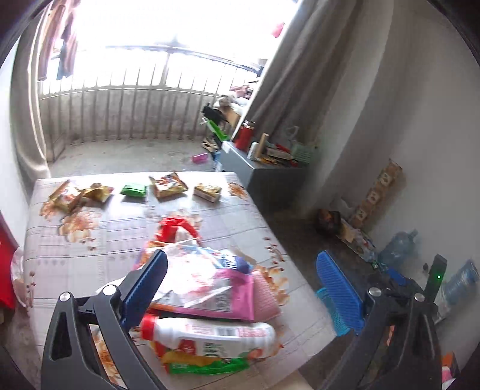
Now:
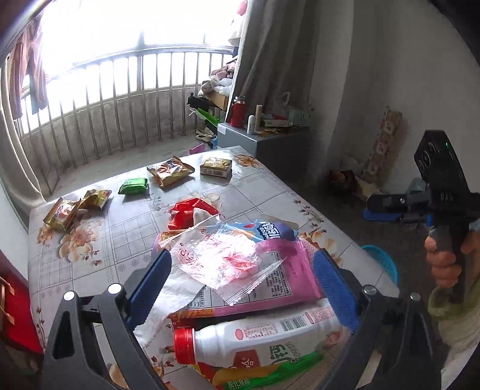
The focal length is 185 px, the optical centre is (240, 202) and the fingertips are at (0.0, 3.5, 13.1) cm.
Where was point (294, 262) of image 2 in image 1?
[241, 289]
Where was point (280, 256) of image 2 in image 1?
[230, 283]
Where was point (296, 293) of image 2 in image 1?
[235, 312]
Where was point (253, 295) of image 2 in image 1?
[203, 305]
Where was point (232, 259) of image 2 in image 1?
[195, 276]
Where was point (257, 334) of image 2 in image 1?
[198, 331]
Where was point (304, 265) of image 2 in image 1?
[248, 294]
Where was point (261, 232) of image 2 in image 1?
[223, 261]
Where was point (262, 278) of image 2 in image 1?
[212, 295]
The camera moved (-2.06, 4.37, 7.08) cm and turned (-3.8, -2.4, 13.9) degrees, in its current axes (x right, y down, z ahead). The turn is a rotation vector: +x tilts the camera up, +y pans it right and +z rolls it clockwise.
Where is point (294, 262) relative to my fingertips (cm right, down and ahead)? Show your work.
Same point in image 1: (241, 289)
Lens distortion: small
Corrected for the turn = (241, 289) rotated by (3.8, 2.4, -13.9) degrees = (267, 271)
Shift in x = 267 - 294 = -27 px
Pixels from centre = 267 - 240 = 27 px
Depth = (focal length * move right - pixels from centre * move ahead) / shift = (185 * (-2.06) - 27 * 7.08) / (-27) = (-381.1 - 191.16) / (-27) = -572.26 / (-27) = 21.2 cm
Right of the camera: about 6.6 cm
Down from the camera: about 7.3 cm
Offset = (right, down, depth) - fingertips = (6.6, 7.3, 21.2) - (0.0, 3.5, 13.1) = (6.6, 3.8, 8.1) cm
Between the fingers? no
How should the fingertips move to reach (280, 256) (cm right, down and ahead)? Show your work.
Same point in image 1: (230, 283)
Lens distortion: small
Corrected for the turn = (230, 283) rotated by (3.8, 2.4, -13.9) degrees = (256, 268)
Shift in x = 256 - 280 = -24 px
Pixels from centre = 256 - 240 = 16 px
Depth = (focal length * move right - pixels from centre * move ahead) / shift = (185 * (-2.06) - 16 * 7.08) / (-24) = (-381.1 - 113.28) / (-24) = -494.38 / (-24) = 20.6 cm
Right of the camera: about 4.6 cm
Down from the camera: about 6.3 cm
Offset = (right, down, depth) - fingertips = (4.6, 6.3, 20.6) - (0.0, 3.5, 13.1) = (4.6, 2.8, 7.5) cm
Between the fingers? no
